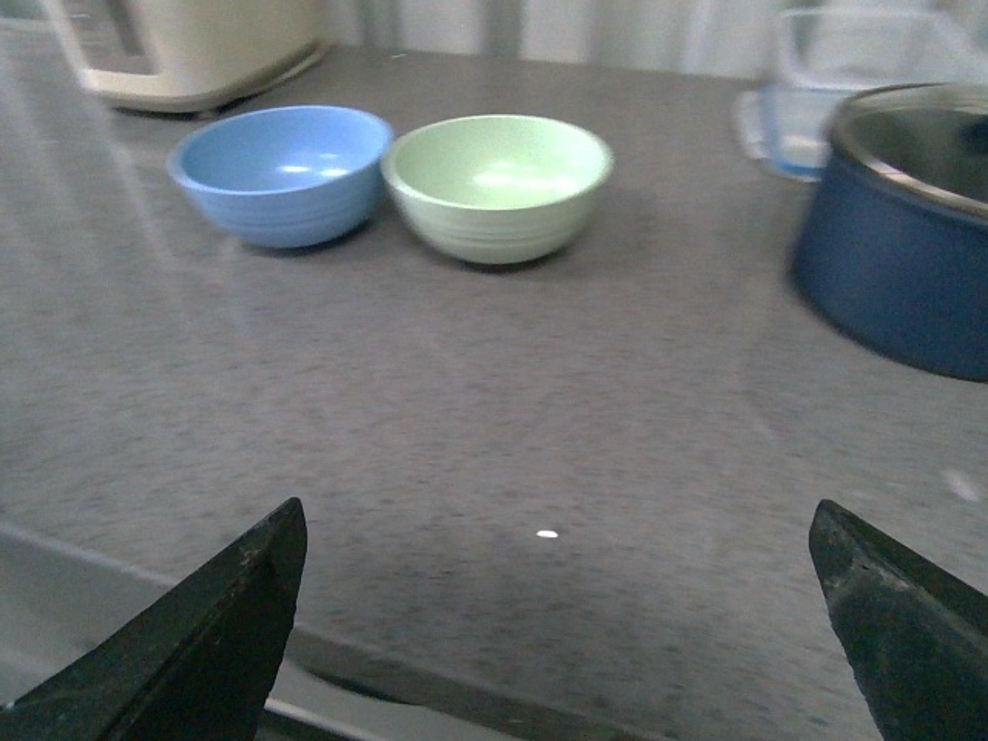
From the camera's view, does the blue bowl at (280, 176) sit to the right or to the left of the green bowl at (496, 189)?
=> Left
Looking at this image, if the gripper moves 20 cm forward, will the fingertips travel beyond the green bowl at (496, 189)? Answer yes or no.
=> No
